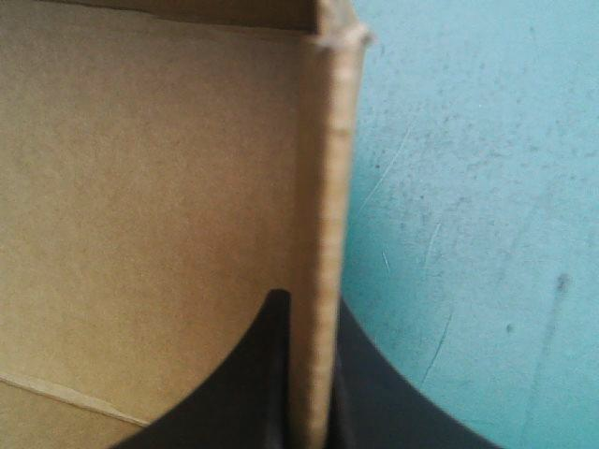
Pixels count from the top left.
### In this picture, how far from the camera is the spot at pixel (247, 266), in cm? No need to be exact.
18 cm.

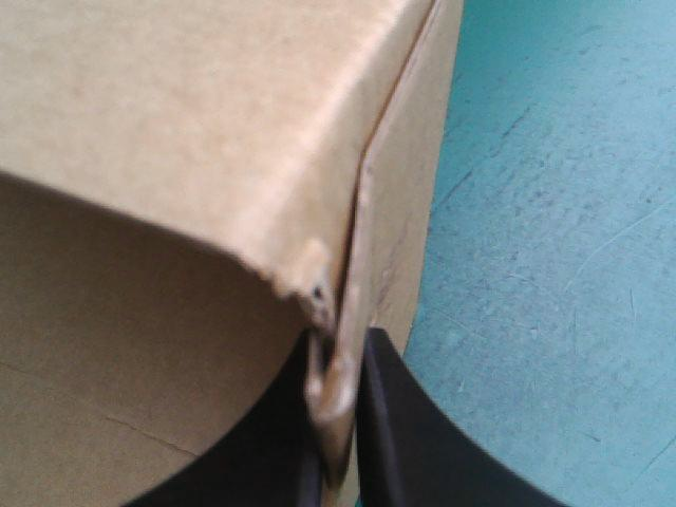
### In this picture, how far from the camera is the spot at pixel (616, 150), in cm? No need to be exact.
28 cm.

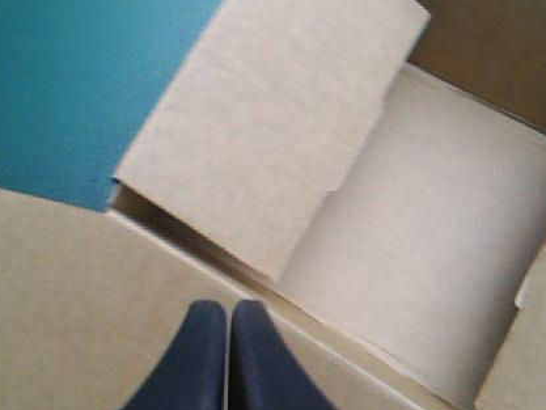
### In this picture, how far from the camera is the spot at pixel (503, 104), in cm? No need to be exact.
43 cm.

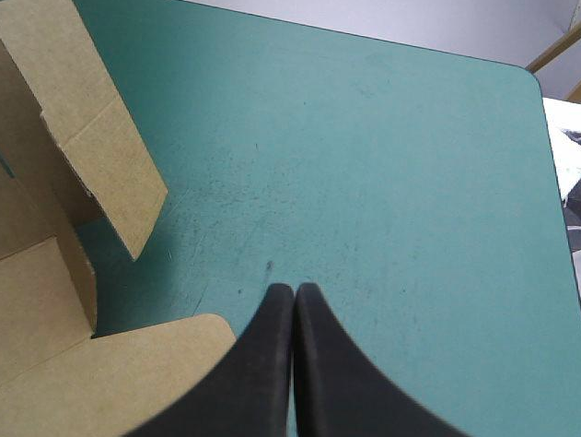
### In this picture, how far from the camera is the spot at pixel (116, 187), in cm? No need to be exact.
32 cm.

